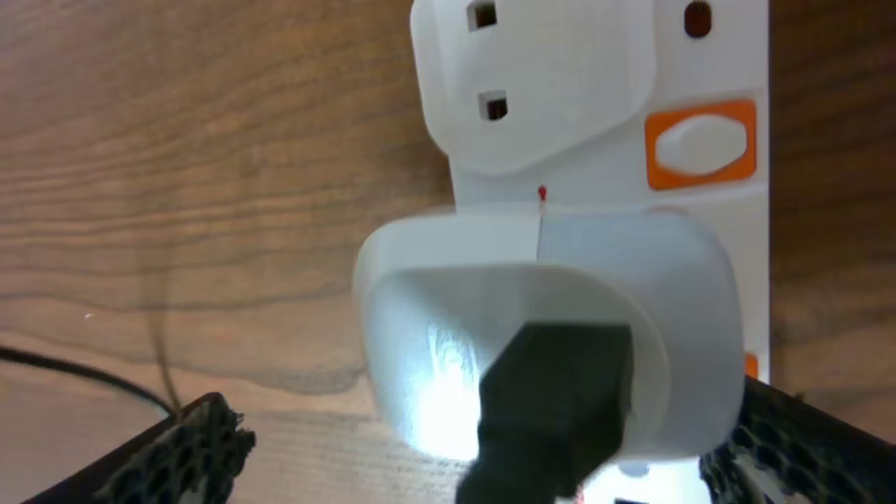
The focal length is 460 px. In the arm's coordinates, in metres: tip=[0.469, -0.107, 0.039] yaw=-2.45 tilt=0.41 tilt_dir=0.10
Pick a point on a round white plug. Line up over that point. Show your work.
Round white plug: pixel (577, 296)
Where the gripper would land: (442, 416)
Offset right in the image ≈ 0.026 m
Offset up in the image ≈ 0.033 m
Image right, in the arm's axes = (cos(yaw), sin(yaw)) = (cos(-2.45), sin(-2.45)) = (-0.770, -0.638)
Image up, in the arm's axes = (-sin(yaw), cos(yaw)) = (0.638, -0.770)
Move = offset right × image right + offset up × image up = 0.026 × (-0.770, -0.638) + 0.033 × (0.638, -0.770) = (0.001, -0.042) m
New position = tip + move = (0.469, -0.107) + (0.001, -0.042) = (0.470, -0.149) m
Length of the move = √(0.001² + (-0.042)²) = 0.042 m
Lined up already (within 0.02 m)? 0.042 ≥ 0.02, so no
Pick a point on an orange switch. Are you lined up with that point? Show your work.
Orange switch: pixel (702, 144)
Where the gripper would land: (442, 416)
Offset right in the image ≈ 0.046 m
Offset up in the image ≈ 0.055 m
Image right, in the arm's axes = (cos(yaw), sin(yaw)) = (cos(-2.45), sin(-2.45)) = (-0.770, -0.638)
Image up, in the arm's axes = (-sin(yaw), cos(yaw)) = (0.638, -0.770)
Move = offset right × image right + offset up × image up = 0.046 × (-0.770, -0.638) + 0.055 × (0.638, -0.770) = (0.000, -0.072) m
New position = tip + move = (0.469, -0.107) + (0.000, -0.072) = (0.469, -0.179) m
Length of the move = √(0.000² + (-0.072)²) = 0.072 m
Lined up (within 0.02 m)? 0.072 ≥ 0.02, so no
